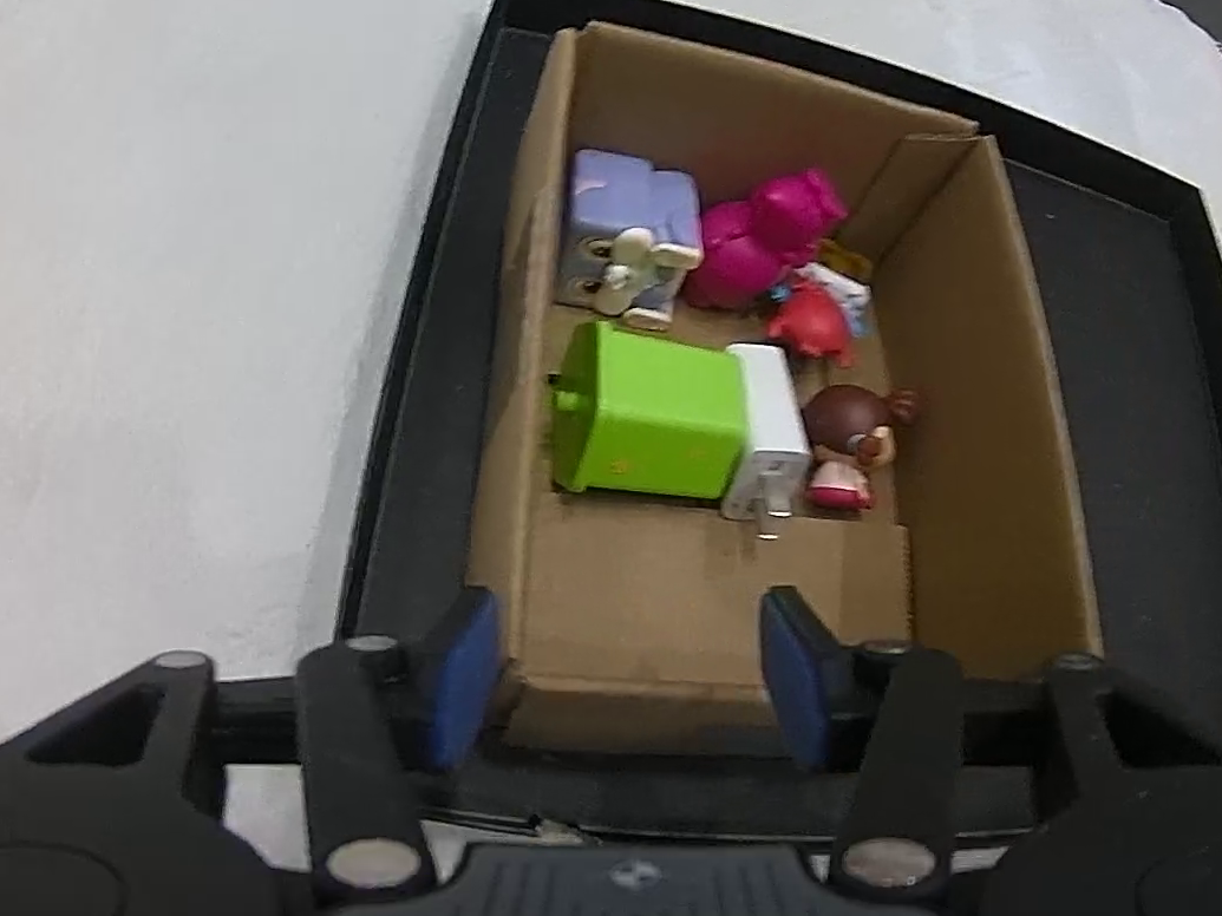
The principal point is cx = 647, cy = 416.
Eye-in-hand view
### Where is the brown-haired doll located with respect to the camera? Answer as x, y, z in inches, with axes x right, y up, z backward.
2.8, -0.3, -11.3

